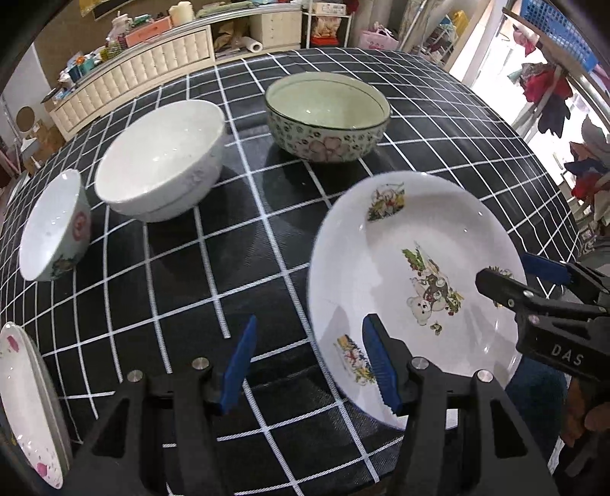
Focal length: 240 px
What's the camera's distance to pixel column 296, row 376 in mm? No need to be exact.
130
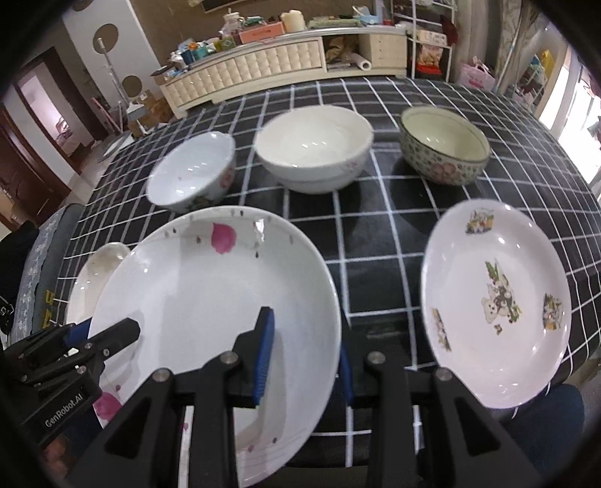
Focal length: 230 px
What's the camera's distance to pixel column 353, row 176 in mm? No need to be exact.
195
